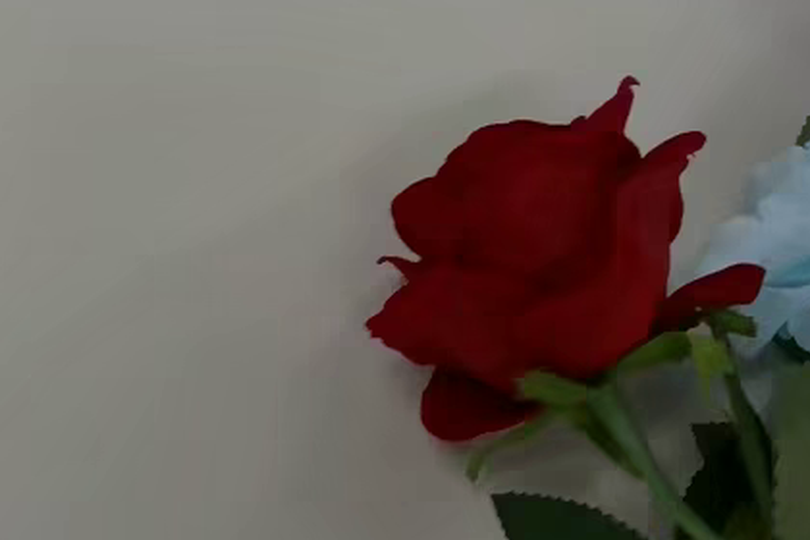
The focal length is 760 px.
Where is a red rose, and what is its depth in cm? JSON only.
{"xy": [513, 251], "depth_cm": 15.9}
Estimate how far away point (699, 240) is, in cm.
23.9
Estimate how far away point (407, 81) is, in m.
0.239
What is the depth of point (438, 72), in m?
0.242
